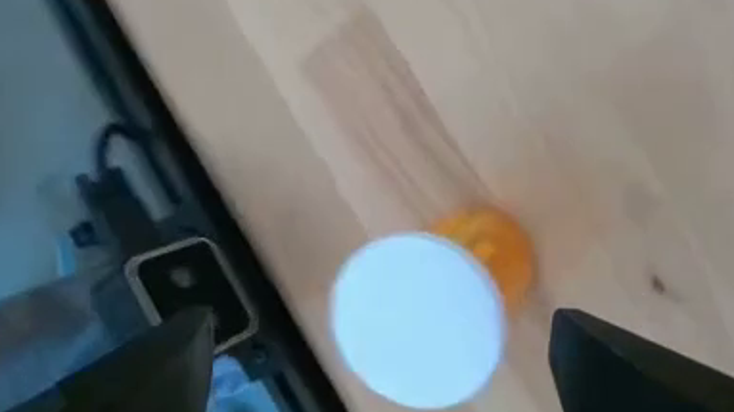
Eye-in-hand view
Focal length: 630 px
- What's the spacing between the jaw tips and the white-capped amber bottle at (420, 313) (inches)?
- Around 1.9 in, I'd say.
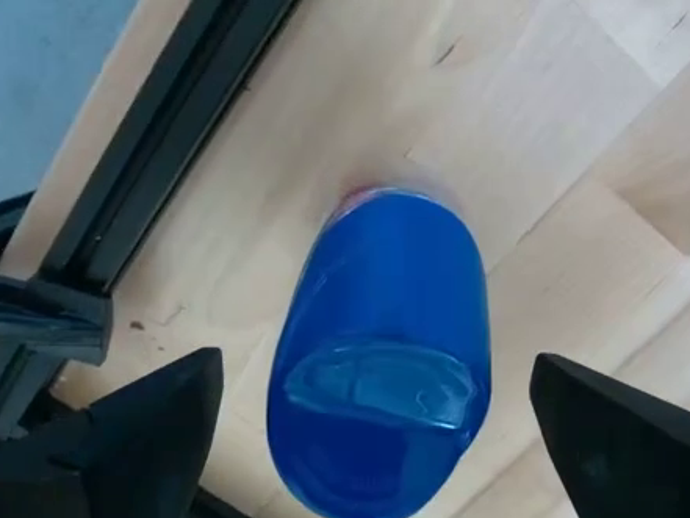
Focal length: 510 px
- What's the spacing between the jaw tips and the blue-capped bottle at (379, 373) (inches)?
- Around 1.0 in, I'd say.
